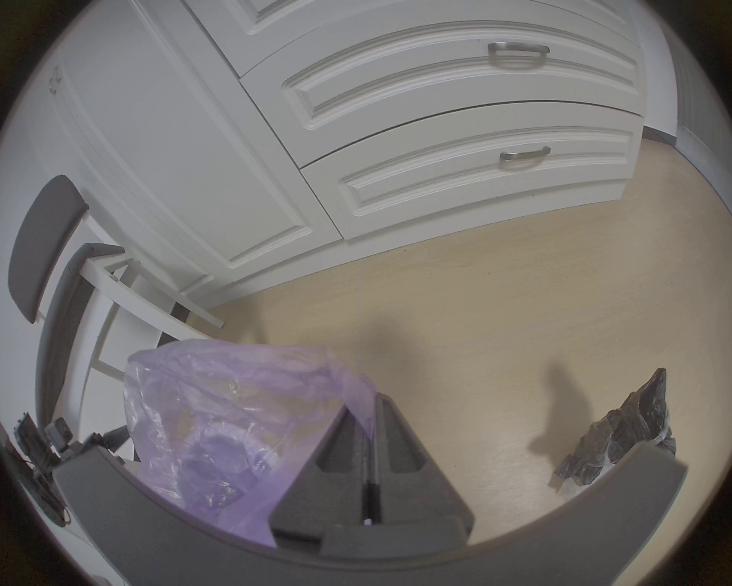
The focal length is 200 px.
depth offset the spot at (389, 209) relative to the spot at (407, 174) (centimeters) = 6
sensor-to-spot at (328, 125) distance (centimeters) = 24
distance the spot at (236, 152) to the spot at (274, 308) (centimeters) = 41
camera depth of the spot at (236, 152) (centimeters) = 26
depth reading for the spot at (336, 299) (centimeters) = 47
3D distance between the spot at (336, 299) and the spot at (328, 125) (centimeters) = 35
more distant: the spot at (274, 308) or the spot at (474, 145) = spot at (274, 308)
